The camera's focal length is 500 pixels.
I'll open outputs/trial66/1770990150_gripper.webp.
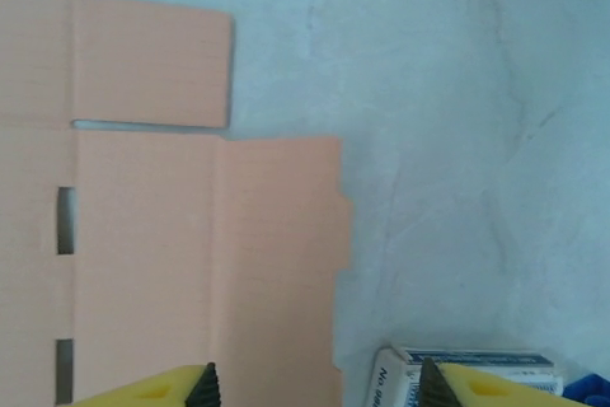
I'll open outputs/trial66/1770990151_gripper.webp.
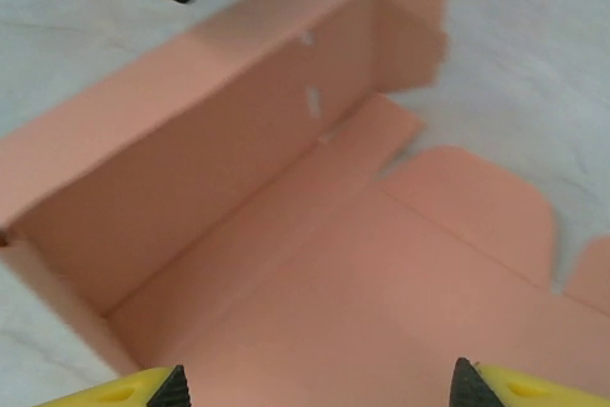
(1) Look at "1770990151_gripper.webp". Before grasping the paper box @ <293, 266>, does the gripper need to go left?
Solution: yes
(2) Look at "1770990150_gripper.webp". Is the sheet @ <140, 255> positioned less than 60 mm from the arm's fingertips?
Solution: no
